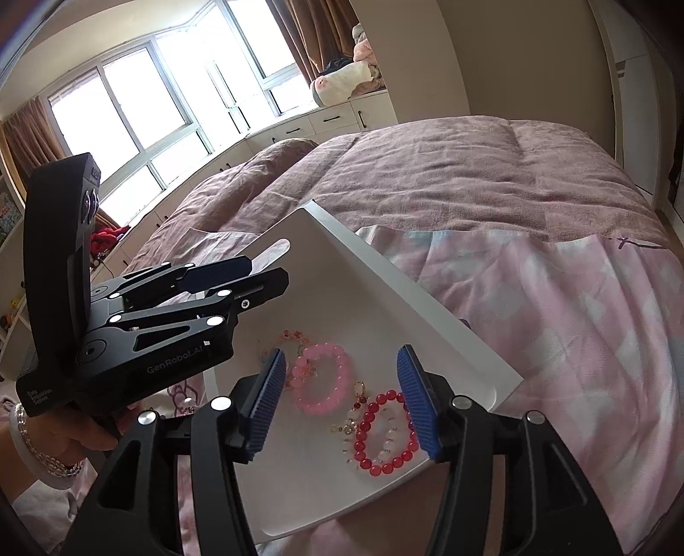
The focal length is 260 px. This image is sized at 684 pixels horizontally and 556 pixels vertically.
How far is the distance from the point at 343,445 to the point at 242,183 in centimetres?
73.6

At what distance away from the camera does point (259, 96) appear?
218.2cm

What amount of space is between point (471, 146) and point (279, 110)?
254.8 centimetres

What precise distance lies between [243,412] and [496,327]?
0.729 feet

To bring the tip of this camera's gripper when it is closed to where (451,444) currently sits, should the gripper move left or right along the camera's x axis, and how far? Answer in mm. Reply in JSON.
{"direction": "right", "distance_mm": 31}

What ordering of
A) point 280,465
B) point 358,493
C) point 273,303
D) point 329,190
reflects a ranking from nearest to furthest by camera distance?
point 358,493, point 280,465, point 273,303, point 329,190

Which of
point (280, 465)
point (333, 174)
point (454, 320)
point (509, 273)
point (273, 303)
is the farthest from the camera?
point (333, 174)

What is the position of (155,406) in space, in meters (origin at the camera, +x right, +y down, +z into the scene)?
(-0.294, 0.192, 0.305)

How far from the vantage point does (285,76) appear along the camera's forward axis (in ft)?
6.141

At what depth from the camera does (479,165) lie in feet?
1.312

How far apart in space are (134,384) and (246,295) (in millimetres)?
79

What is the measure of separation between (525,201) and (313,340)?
1.156 ft

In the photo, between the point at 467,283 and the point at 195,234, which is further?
the point at 195,234

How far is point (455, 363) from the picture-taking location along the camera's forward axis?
149 mm

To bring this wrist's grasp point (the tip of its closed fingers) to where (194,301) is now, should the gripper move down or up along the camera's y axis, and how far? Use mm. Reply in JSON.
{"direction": "up", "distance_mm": 28}

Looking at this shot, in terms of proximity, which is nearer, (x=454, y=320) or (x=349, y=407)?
(x=454, y=320)

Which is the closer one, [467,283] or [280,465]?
[280,465]

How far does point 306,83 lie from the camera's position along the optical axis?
1.807 metres

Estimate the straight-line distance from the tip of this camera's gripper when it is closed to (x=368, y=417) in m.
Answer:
0.118

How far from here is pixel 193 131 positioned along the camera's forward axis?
2.067 metres

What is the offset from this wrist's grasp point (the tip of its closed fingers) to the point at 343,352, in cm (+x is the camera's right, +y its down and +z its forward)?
(0.1, 3.5, 14.3)

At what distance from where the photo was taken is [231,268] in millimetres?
184

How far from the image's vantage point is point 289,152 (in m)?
0.816

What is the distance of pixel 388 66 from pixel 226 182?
92.1 centimetres

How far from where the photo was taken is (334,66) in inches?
51.60

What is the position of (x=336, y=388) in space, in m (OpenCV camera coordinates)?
(-0.006, 0.104, 0.249)

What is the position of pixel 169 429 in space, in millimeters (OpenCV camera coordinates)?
(-57, 48, 63)
